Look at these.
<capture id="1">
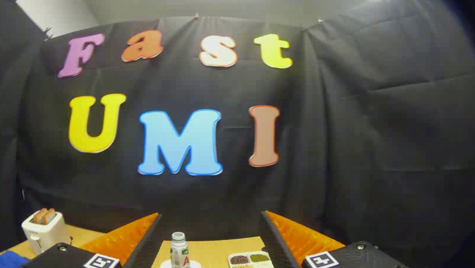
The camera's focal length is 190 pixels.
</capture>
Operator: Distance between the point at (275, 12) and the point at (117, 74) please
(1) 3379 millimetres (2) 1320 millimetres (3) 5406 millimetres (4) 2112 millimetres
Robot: 2
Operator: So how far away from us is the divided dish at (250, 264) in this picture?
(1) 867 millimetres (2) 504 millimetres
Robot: 2
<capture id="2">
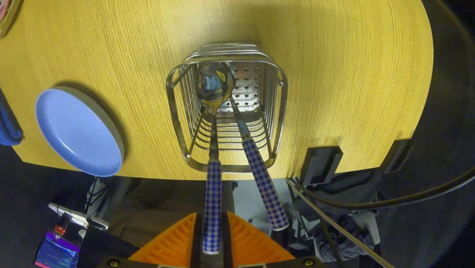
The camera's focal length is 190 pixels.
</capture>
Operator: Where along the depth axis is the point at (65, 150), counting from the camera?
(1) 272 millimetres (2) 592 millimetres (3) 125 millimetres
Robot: 1
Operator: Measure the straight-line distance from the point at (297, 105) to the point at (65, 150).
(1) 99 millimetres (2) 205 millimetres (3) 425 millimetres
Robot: 3
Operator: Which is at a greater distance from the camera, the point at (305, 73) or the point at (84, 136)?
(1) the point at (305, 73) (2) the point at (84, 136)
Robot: 2
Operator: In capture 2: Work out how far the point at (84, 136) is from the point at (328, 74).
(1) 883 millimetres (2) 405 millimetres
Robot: 2
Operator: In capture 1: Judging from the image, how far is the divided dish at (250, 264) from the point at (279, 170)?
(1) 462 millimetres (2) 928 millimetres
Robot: 1
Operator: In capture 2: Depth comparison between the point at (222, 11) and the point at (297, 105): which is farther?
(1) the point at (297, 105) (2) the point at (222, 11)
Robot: 1
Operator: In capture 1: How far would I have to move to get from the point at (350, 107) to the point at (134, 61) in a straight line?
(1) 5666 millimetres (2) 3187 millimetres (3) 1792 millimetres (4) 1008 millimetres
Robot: 4
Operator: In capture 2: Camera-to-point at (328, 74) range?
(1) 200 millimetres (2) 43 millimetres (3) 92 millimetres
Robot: 1
